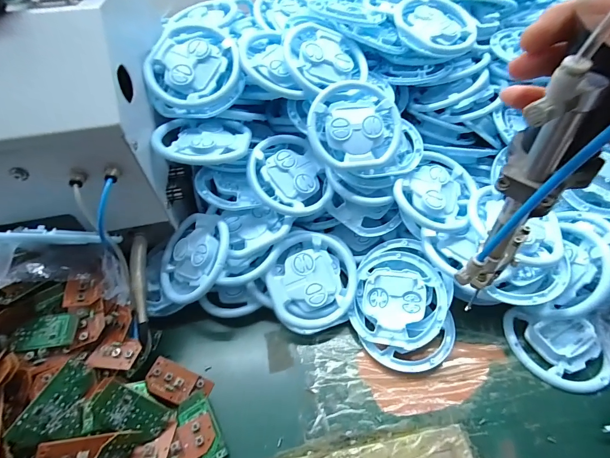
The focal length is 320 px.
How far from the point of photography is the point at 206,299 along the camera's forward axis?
38.6 centimetres

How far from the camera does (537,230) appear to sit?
33.5cm

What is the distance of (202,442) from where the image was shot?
0.971ft

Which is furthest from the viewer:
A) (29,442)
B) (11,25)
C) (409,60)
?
(409,60)

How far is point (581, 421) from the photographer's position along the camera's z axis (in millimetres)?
290

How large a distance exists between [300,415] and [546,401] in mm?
238

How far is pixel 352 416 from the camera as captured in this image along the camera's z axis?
0.309m

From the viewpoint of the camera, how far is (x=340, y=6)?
0.418 m

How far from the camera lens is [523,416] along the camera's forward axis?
0.298 metres

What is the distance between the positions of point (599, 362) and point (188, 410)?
0.413 metres

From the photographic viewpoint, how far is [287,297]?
1.154 ft

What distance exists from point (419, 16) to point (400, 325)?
14.80 inches

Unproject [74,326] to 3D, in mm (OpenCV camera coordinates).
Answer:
(-212, 89, 316)

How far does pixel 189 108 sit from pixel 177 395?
0.969 ft

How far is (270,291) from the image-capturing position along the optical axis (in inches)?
13.85

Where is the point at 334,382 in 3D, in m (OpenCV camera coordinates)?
(0.031, 0.153, 0.329)

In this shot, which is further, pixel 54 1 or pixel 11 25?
pixel 11 25

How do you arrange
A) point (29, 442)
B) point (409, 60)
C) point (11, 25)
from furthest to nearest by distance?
1. point (409, 60)
2. point (11, 25)
3. point (29, 442)

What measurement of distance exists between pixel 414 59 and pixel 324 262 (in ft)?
0.935

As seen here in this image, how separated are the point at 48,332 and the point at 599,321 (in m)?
0.549

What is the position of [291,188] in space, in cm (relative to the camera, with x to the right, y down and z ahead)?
(-1.5, -4.8, 36.9)

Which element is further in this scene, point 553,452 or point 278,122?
point 278,122

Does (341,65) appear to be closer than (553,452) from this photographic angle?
No
